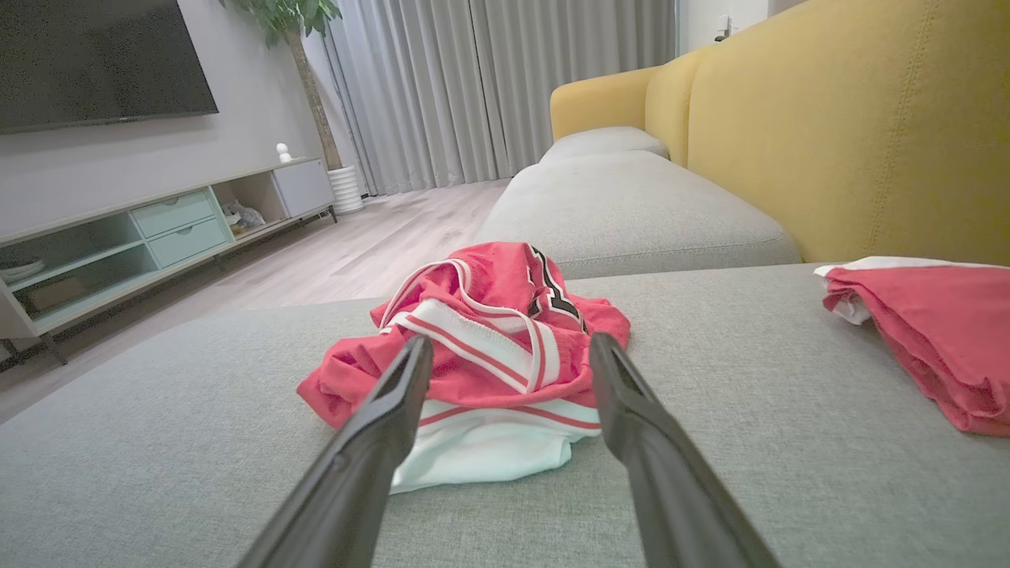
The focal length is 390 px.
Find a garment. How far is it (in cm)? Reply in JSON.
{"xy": [489, 346], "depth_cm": 20.4}
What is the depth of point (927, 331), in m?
0.210
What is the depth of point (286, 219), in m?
2.497
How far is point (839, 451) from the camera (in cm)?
19.0
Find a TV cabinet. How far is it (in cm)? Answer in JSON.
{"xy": [141, 244], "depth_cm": 167.6}
